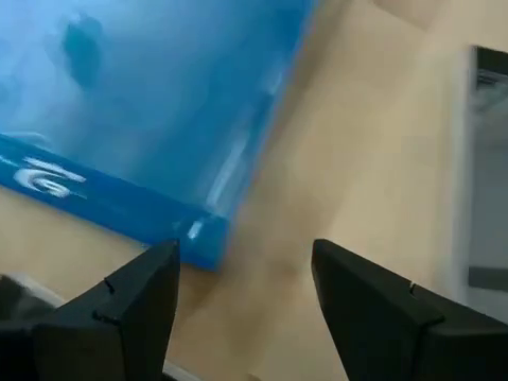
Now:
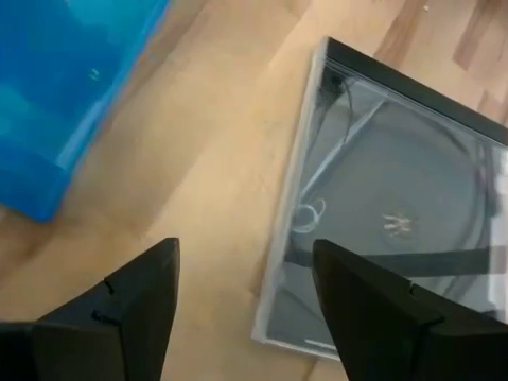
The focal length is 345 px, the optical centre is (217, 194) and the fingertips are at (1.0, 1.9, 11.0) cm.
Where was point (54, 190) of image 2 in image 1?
[214, 237]
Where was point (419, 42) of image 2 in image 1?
out of view
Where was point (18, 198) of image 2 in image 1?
[179, 246]
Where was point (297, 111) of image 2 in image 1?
[447, 130]
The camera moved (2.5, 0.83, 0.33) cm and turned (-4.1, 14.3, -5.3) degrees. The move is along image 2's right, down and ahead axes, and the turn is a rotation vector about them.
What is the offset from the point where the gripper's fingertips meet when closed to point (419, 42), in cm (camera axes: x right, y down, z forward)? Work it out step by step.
Match in image 1: out of view, so can't triangulate
Depth ≈ 19.7 cm
Right of the camera ≈ 11.7 cm
Down from the camera ≈ -8.8 cm
Offset = (right, down, depth) - fingertips = (11.7, -8.8, 19.7) - (1.0, 1.9, 11.0) = (10.7, -10.7, 8.7) cm
Between the fingers? no
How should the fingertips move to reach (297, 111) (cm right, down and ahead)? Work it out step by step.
Match in image 1: (447, 130)
Lens distortion: small
Corrected for the turn = (447, 130) rotated by (4.1, -14.3, 5.3) degrees = (346, 129)
Parallax in x = 346 - 297 = 49 px
Pixels from centre = 346 - 217 = 129 px
Depth = (focal length × move right - pixels from centre × move ahead) / parallax = (345 × 2.5 - 129 × 0.33) / 49 = (862.5 - 42.57) / 49 = 819.93 / 49 = 16.7 cm
Right of the camera = (x - centre x) × depth / focal length = (297 - 217) × 16.7 / 345 = 3.9 cm
Down from the camera = (y - centre y) × depth / focal length = (111 - 194) × 16.7 / 345 = -4.0 cm
Offset = (right, down, depth) - fingertips = (3.9, -4.0, 16.7) - (1.0, 1.9, 11.0) = (2.9, -5.9, 5.7) cm
Between the fingers? no
